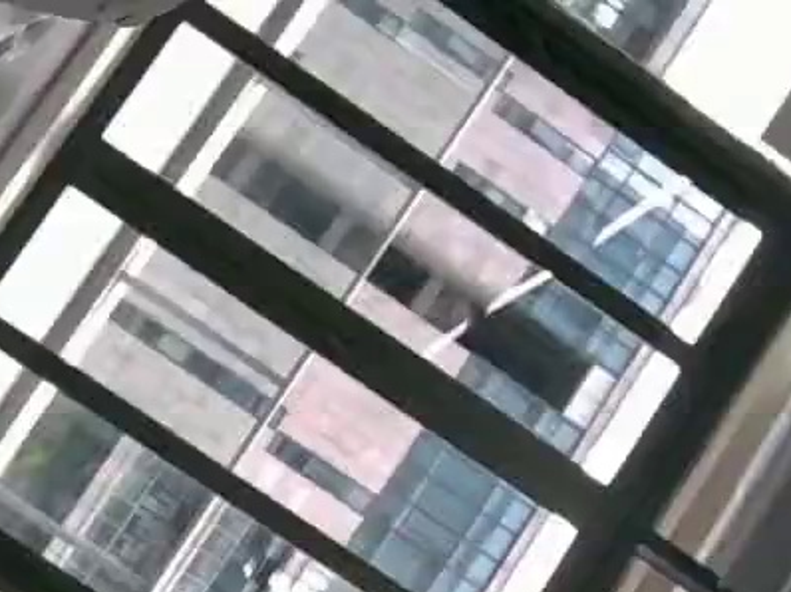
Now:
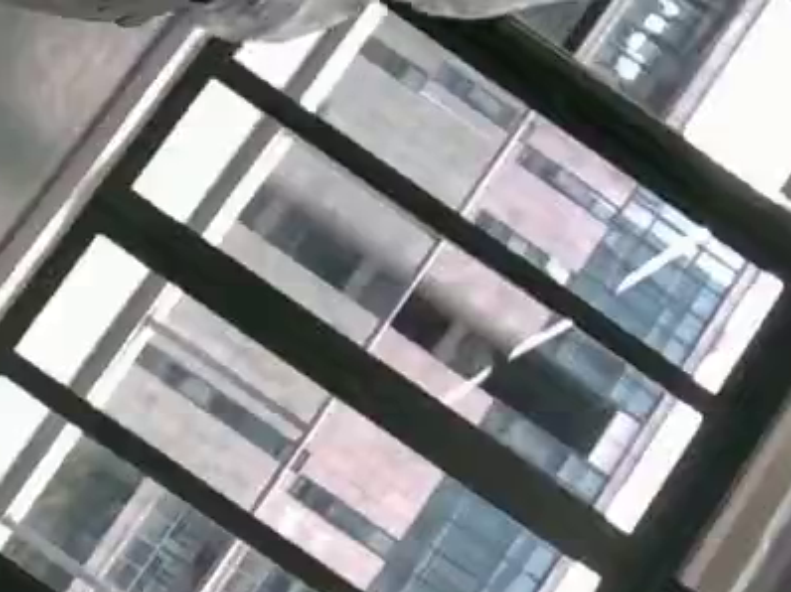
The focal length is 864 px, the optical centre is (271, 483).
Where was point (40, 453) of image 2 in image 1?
[14, 413]
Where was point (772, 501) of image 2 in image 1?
[746, 452]
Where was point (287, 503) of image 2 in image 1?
[265, 460]
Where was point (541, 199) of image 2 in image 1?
[518, 150]
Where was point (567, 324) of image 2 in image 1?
[545, 277]
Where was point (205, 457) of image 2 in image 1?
[183, 414]
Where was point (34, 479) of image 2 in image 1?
[9, 439]
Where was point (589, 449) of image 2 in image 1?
[565, 403]
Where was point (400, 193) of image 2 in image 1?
[377, 142]
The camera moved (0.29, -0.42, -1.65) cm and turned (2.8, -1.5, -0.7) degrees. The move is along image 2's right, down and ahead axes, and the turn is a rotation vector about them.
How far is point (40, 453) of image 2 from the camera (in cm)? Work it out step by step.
In image 1: (14, 413)
Lens distortion: small
Without the rotation = (14, 413) rotated by (-2.8, 1.5, 0.7) degrees = (40, 453)
Shift in x = 40 - 40 = 0 px, too small to triangulate
Depth by eye ≈ 263.0 cm
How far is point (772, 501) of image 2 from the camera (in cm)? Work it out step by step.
In image 1: (746, 452)
Lens distortion: small
Without the rotation = (746, 452) rotated by (-2.8, 1.5, 0.7) degrees = (776, 500)
Shift in x = 776 - 772 = 4 px, too small to triangulate
Depth by eye ≈ 270.0 cm
